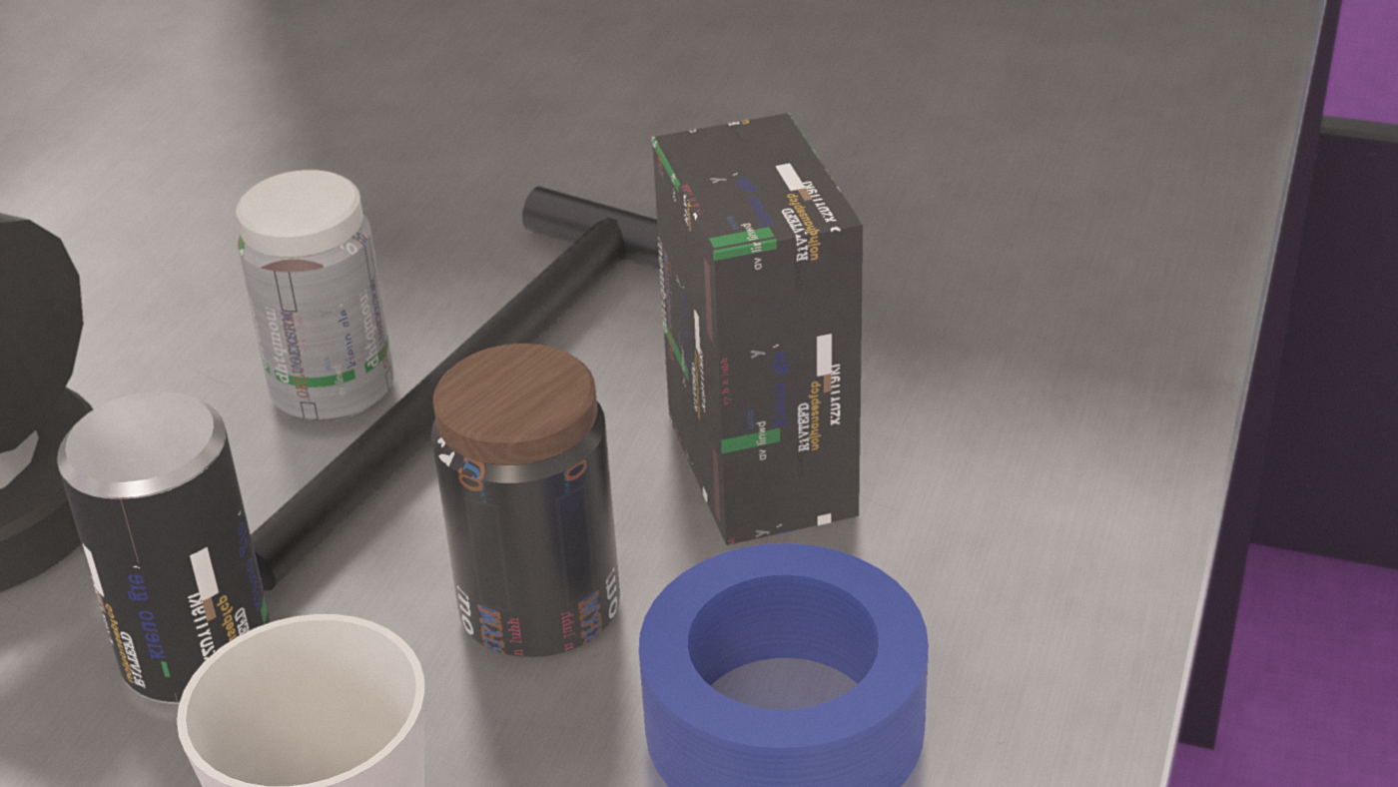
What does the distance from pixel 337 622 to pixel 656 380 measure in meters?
0.32

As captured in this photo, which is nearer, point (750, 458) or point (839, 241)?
point (839, 241)

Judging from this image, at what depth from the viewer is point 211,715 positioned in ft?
2.36

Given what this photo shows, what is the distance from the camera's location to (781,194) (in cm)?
84.9

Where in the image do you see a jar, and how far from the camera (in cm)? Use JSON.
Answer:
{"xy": [315, 295], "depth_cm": 94.7}

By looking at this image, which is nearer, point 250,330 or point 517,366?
point 517,366

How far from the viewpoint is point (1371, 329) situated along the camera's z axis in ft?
6.32

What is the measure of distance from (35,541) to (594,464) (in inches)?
10.76

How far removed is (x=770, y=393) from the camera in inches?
34.17

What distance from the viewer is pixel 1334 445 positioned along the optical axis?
201.7cm

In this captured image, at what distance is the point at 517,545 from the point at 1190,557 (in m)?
0.30

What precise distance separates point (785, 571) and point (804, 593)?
1.3cm

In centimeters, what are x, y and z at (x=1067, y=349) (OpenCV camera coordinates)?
(18.8, -2.3, 102.3)

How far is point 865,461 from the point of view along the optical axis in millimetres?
958

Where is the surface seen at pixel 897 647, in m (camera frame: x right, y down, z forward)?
(0.078, 0.100, 0.790)

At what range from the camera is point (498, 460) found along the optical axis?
0.79m

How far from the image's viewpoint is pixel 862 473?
95.1 centimetres

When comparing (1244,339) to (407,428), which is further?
(1244,339)
